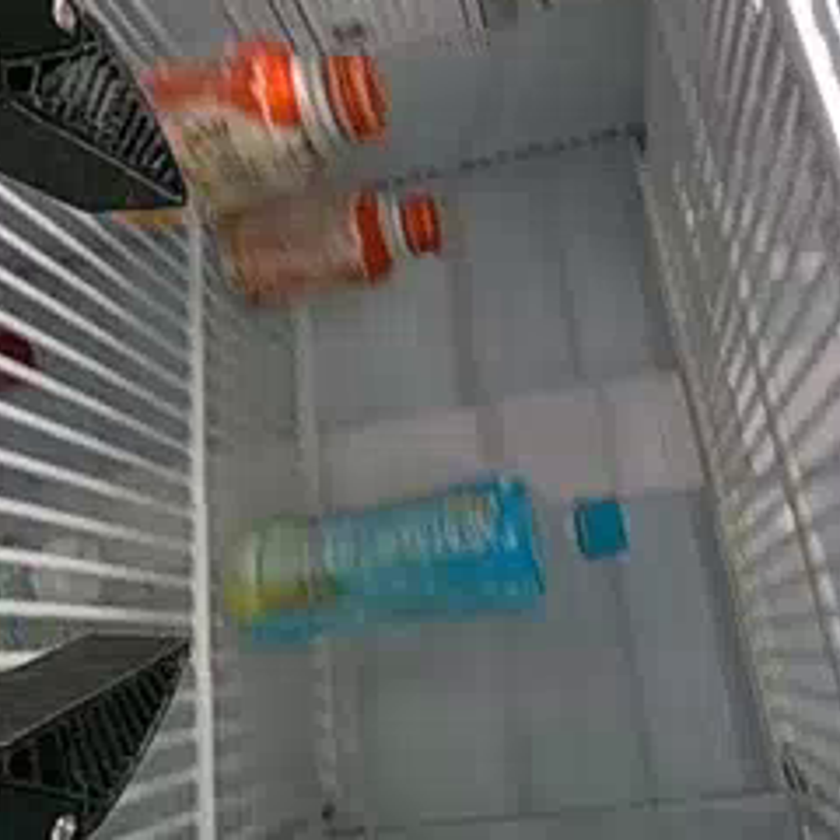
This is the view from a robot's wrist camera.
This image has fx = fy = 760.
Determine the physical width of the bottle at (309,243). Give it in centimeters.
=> I'd say 5.0 centimeters.
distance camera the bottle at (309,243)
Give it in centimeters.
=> Depth: 44.0 centimeters.
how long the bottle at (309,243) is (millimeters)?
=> 128 millimeters, roughly.
